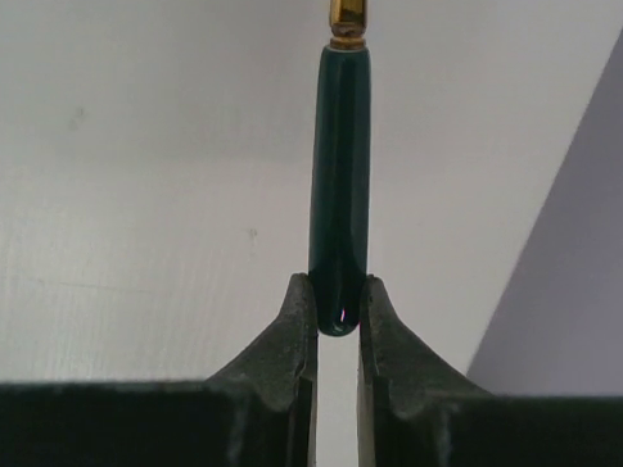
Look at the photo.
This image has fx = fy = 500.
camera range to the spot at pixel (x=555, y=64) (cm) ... 23.0
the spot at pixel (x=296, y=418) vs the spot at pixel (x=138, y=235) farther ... spot at pixel (x=138, y=235)
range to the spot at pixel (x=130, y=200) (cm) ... 16.5
